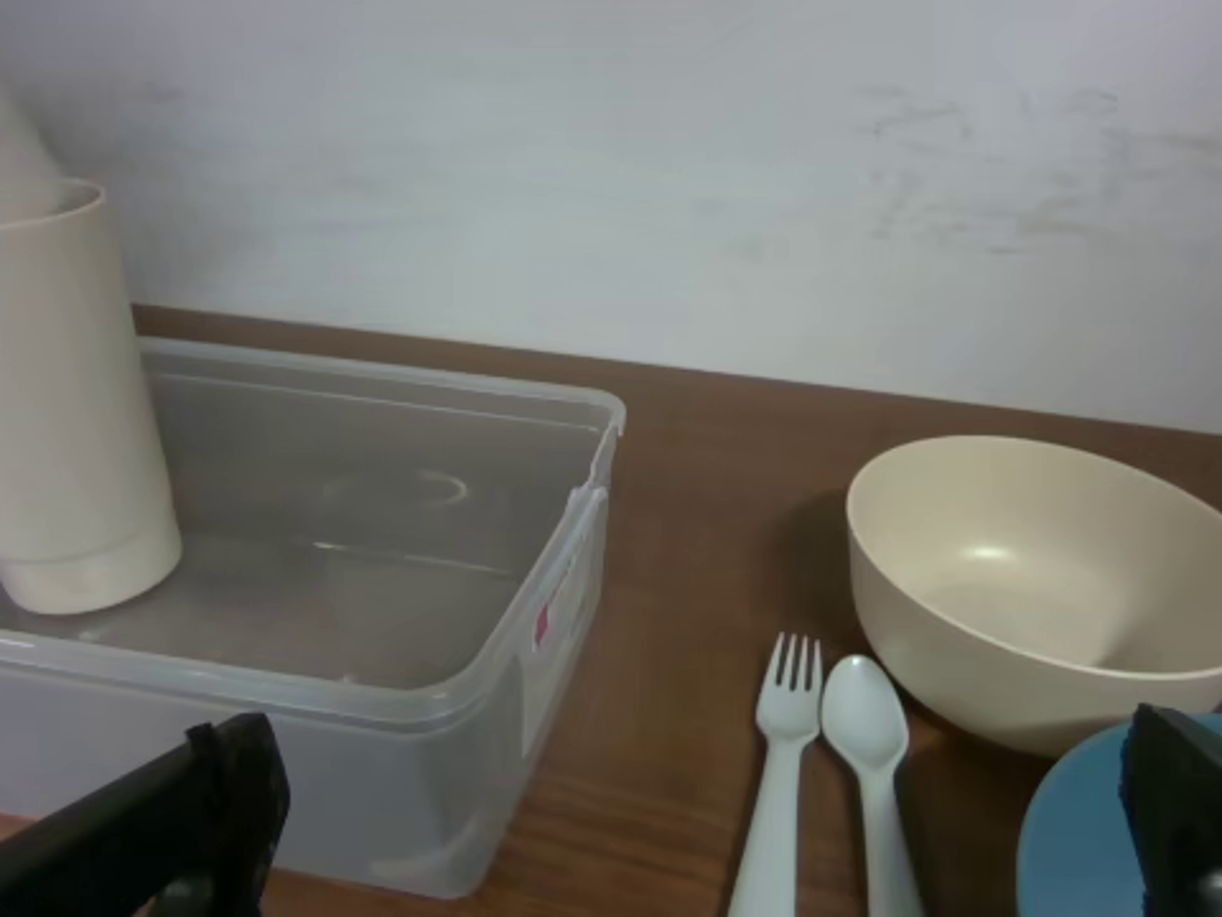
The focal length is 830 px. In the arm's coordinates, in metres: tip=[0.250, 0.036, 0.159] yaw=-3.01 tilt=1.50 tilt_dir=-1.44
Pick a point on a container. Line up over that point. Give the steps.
Container: pixel (385, 599)
Going straight down, the gripper lands: below the picture
Error right in the picture ≈ -0.131 m
Error up in the picture ≈ 0.236 m
Picture right, in the arm's axes = (cos(yaw), sin(yaw)) = (cos(-3.01), sin(-3.01)) = (-0.991, -0.131)
Picture up, in the arm's axes = (-sin(yaw), cos(yaw)) = (0.131, -0.991)
Move = error right · picture right + error up · picture up = -0.131 · (-0.991, -0.131) + 0.236 · (0.131, -0.991) = (0.161, -0.217) m
New position = tip + move = (0.250, 0.036) + (0.161, -0.217) = (0.411, -0.181) m
Distance to move = √(0.161² + (-0.217)²) = 0.270 m
Already lined up (within 0.02 m)? 0.270 ≥ 0.02, so no
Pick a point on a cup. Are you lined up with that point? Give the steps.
Cup: pixel (29, 383)
Going straight down, the gripper lands: below the picture
Error right in the picture ≈ -0.246 m
Error up in the picture ≈ 0.217 m
Picture right, in the arm's axes = (cos(yaw), sin(yaw)) = (cos(-3.01), sin(-3.01)) = (-0.991, -0.131)
Picture up, in the arm's axes = (-sin(yaw), cos(yaw)) = (0.131, -0.991)
Move = error right · picture right + error up · picture up = -0.246 · (-0.991, -0.131) + 0.217 · (0.131, -0.991) = (0.272, -0.183) m
New position = tip + move = (0.250, 0.036) + (0.272, -0.183) = (0.522, -0.147) m
Distance to move = √(0.272² + (-0.183)²) = 0.328 m
Lined up (within 0.02 m)? 0.328 ≥ 0.02, so no
